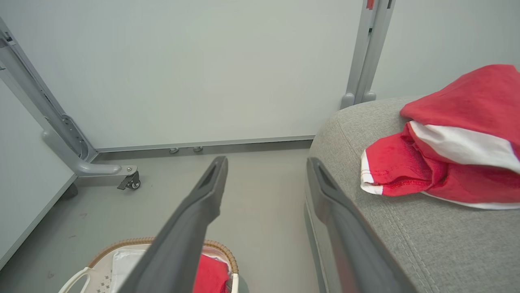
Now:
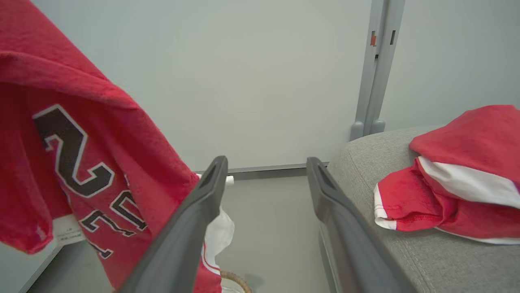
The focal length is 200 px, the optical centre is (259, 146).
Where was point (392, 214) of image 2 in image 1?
[379, 179]
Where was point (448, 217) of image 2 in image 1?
[437, 182]
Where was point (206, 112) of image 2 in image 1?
[189, 79]
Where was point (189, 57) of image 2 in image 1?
[168, 14]
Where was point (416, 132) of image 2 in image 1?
[408, 100]
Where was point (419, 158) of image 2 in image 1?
[410, 122]
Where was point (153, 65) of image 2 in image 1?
[128, 23]
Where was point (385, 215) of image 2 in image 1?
[371, 180]
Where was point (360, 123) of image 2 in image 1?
[351, 95]
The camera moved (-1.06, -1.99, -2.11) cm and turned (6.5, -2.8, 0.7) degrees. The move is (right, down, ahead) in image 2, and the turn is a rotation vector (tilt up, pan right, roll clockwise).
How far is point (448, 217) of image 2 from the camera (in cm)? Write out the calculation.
Match in image 1: (437, 182)
Lens distortion: too large to triangulate
Estimated depth ≈ 19.9 cm
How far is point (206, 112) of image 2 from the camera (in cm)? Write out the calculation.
Match in image 1: (189, 79)
Lens distortion: small
With the camera's turn undone = (189, 79) rotated by (-6.5, 2.8, -0.7) degrees = (201, 105)
Shift in y = 105 − 112 = -7 px, too small to triangulate
Estimated depth ≈ 64.4 cm
